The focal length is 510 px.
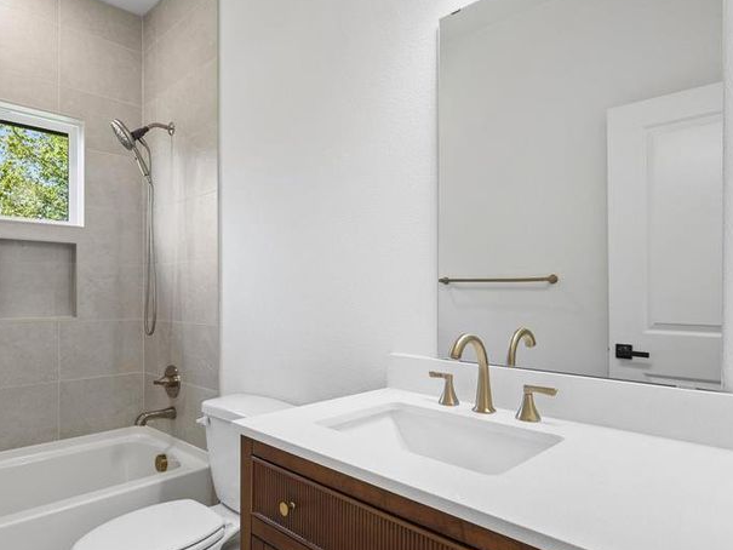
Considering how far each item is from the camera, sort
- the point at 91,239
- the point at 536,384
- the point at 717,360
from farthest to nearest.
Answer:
the point at 91,239, the point at 536,384, the point at 717,360

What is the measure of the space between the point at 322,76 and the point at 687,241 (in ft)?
4.11

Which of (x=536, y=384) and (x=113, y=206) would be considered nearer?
(x=536, y=384)

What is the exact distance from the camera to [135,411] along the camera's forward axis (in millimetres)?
2722

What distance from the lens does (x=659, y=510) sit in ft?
2.23

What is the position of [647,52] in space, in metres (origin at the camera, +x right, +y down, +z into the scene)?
(0.58, -0.46, 1.15)

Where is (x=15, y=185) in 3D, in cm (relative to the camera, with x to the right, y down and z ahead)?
(-178, -45, 246)

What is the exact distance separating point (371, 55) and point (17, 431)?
90.4 inches

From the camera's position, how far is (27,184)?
98.3 inches

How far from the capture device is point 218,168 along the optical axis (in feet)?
7.45

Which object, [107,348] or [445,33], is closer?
[445,33]

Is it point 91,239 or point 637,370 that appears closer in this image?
point 637,370

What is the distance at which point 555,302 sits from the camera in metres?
1.24

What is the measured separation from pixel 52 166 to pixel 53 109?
0.29 m

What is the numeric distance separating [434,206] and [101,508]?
5.58 feet

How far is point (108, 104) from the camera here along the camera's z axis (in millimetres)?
2715

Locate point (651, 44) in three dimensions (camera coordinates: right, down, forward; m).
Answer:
(0.59, -0.48, 1.15)

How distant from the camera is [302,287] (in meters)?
1.86

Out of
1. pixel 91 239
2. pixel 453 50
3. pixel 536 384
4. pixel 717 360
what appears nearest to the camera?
pixel 717 360

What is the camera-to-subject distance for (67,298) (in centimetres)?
255

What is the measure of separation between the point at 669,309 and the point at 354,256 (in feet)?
2.95

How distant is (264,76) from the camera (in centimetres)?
205

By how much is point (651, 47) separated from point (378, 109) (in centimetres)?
74
